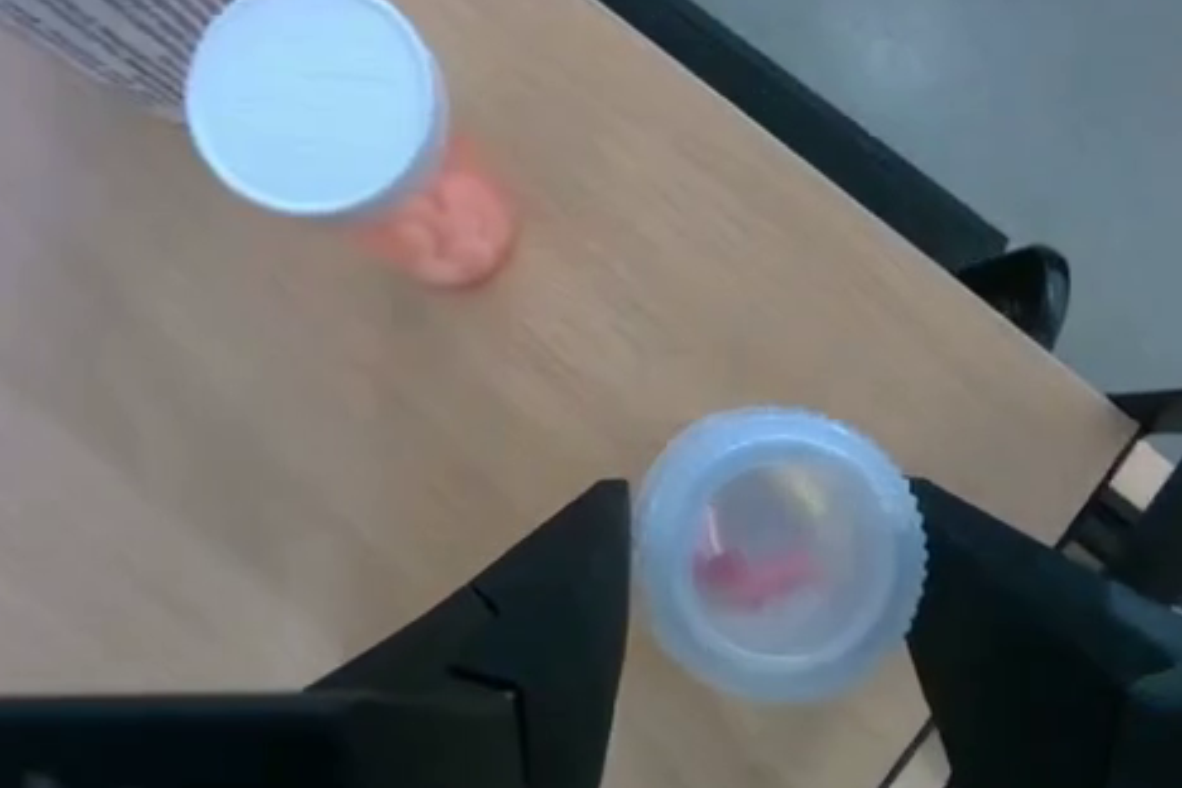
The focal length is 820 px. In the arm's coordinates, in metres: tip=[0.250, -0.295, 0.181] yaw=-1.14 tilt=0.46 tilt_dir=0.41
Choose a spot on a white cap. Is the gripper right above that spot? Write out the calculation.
White cap: at (316, 102)
Spot straight below the gripper: (781, 524)
Error right in the picture ~ -0.054 m
Error up in the picture ~ 0.048 m
Picture right, in the arm's axes = (cos(yaw), sin(yaw)) = (cos(-1.14), sin(-1.14)) = (0.418, -0.909)
Picture up, in the arm's axes = (-sin(yaw), cos(yaw)) = (0.909, 0.418)
Move = error right * picture right + error up * picture up = -0.054 * (0.418, -0.909) + 0.048 * (0.909, 0.418) = (0.021, 0.069) m
Target = tip + move = (0.250, -0.295) + (0.021, 0.069) = (0.271, -0.226) m
Distance to move = sqrt(0.021**2 + 0.069**2) = 0.072 m
Lined up (within 0.02 m)? 0.072 >= 0.02, so no
